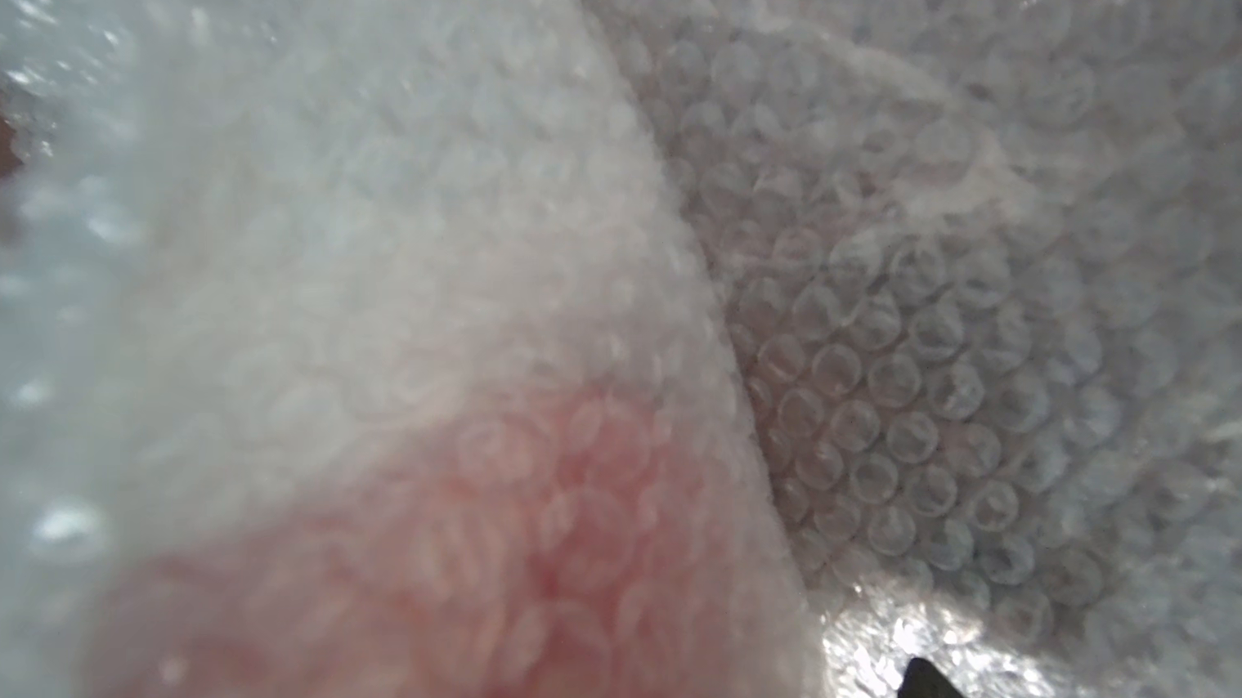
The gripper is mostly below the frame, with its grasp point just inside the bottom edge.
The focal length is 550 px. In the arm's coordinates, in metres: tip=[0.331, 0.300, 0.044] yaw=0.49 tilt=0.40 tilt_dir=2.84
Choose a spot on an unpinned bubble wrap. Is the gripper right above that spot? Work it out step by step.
Unpinned bubble wrap: pixel (1069, 146)
Going straight down, the gripper lands at: (724, 588)
Offset right in the picture ≈ 0.055 m
Offset up in the picture ≈ 0.085 m
Picture right, in the arm's axes = (cos(yaw), sin(yaw)) = (cos(0.49), sin(0.49)) = (0.882, 0.471)
Picture up, in the arm's axes = (-sin(yaw), cos(yaw)) = (-0.471, 0.882)
Move = offset right · picture right + offset up · picture up = 0.055 · (0.882, 0.471) + 0.085 · (-0.471, 0.882) = (0.008, 0.101) m
Goal = tip + move = (0.331, 0.300) + (0.008, 0.101) = (0.339, 0.401) m
Length of the move = √(0.008² + 0.101²) = 0.101 m
Lined up (within 0.02 m)? 0.101 ≥ 0.02, so no
